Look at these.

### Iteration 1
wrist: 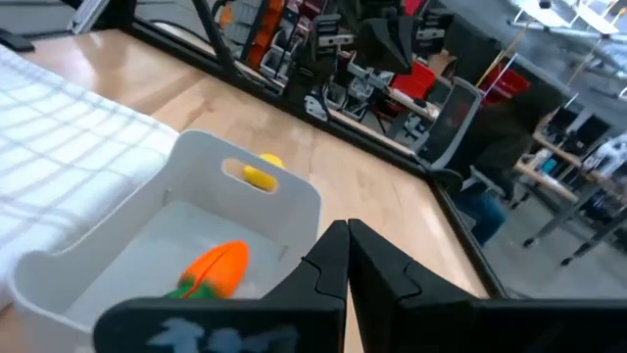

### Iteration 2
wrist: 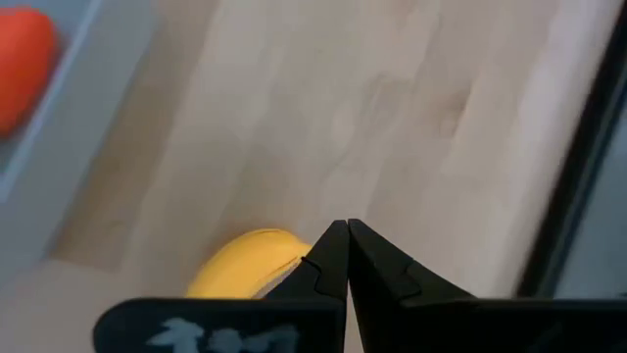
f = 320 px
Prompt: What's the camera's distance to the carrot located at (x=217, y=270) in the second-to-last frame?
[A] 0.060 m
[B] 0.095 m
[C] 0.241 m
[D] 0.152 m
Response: C

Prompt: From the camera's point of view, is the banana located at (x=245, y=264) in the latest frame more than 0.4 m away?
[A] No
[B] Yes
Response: A

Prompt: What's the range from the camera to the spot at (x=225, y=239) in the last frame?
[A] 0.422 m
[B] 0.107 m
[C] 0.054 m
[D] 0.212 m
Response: D

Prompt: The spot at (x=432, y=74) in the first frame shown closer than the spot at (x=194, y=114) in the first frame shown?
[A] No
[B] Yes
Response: A

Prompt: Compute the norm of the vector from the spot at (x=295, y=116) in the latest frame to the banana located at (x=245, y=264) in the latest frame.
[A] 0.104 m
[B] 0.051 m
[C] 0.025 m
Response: A

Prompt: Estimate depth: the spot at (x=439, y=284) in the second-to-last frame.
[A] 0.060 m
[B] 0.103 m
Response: A

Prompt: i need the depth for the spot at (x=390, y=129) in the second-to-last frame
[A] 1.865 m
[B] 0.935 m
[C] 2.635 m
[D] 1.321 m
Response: C

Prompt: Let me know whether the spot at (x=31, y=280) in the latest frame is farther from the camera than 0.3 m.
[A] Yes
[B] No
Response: B

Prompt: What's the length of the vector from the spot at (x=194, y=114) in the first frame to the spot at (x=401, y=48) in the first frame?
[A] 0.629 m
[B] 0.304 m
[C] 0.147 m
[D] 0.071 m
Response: B

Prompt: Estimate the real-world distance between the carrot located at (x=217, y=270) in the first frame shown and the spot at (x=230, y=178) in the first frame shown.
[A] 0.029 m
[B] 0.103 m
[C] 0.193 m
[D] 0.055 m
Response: B

